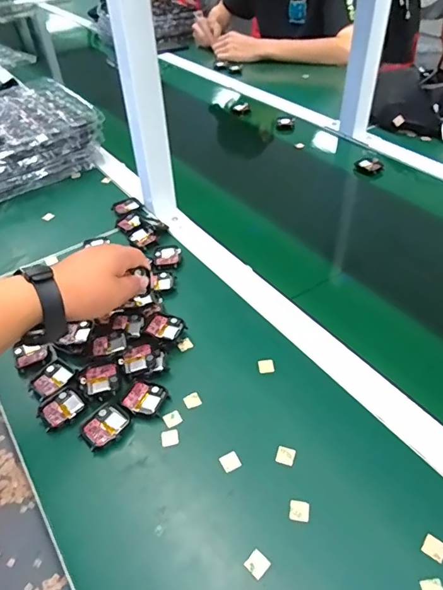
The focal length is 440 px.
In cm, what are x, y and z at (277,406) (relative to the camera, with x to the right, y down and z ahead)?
(5.7, 11.3, 44.9)

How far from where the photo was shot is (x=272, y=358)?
0.491 meters

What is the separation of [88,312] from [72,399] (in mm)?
98

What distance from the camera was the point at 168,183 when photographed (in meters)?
0.684

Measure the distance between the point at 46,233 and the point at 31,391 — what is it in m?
0.327

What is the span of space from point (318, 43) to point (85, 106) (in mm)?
756

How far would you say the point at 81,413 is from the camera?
44.5 cm

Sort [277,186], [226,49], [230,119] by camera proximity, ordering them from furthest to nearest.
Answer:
[277,186]
[230,119]
[226,49]

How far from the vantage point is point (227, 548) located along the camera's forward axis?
356mm

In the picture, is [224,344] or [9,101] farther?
[9,101]

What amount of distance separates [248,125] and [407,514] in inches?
56.36

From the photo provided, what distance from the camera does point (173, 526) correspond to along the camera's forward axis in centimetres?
37.0

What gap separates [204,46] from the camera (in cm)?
139.0

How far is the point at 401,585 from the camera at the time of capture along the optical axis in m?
0.331

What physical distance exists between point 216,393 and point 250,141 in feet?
4.397

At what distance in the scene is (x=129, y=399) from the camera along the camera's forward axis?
45.2 cm

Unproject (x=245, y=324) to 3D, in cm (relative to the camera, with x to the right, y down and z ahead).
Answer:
(2.9, 3.6, 53.0)

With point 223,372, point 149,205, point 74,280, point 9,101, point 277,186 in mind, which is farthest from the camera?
point 277,186

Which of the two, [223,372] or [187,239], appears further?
[187,239]

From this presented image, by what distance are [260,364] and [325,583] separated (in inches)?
8.25

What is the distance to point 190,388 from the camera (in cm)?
46.6

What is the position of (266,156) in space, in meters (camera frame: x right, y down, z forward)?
(0.170, -0.522, 1.667)

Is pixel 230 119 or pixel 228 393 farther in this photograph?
pixel 230 119
